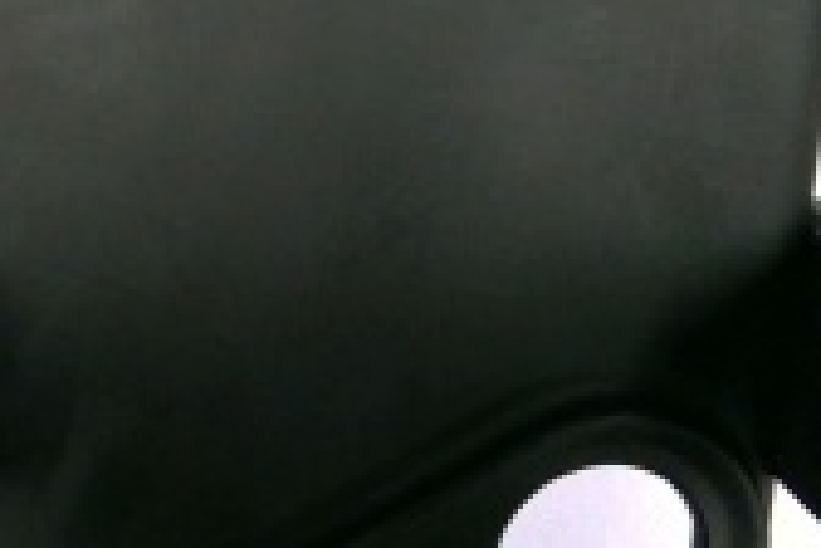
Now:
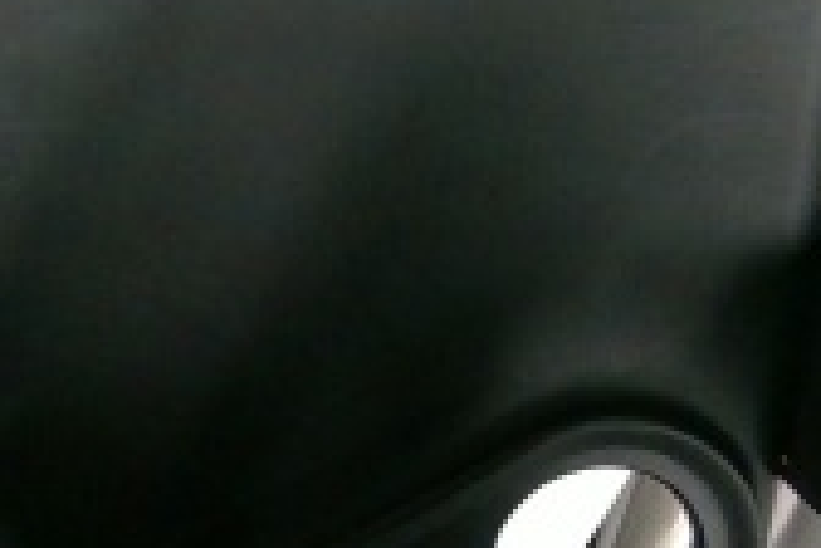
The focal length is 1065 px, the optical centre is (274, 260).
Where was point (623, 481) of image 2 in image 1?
out of view
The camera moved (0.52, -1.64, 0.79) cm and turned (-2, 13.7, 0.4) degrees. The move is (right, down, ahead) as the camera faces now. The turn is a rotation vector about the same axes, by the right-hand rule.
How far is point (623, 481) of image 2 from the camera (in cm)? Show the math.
Match in image 1: out of view, so can't triangulate
Depth: about 21.3 cm
